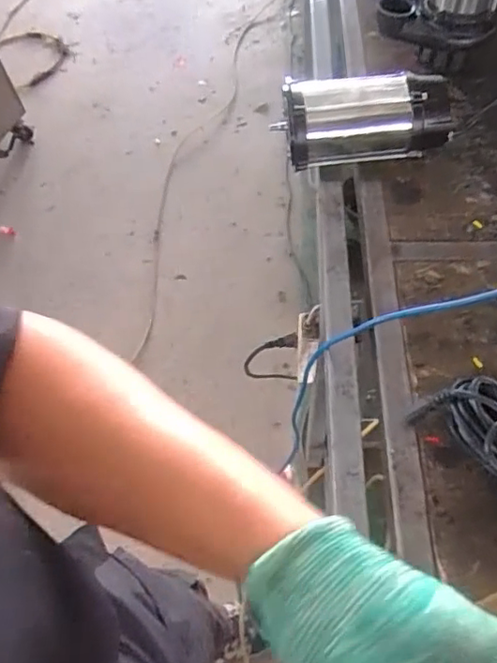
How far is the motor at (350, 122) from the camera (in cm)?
89.1
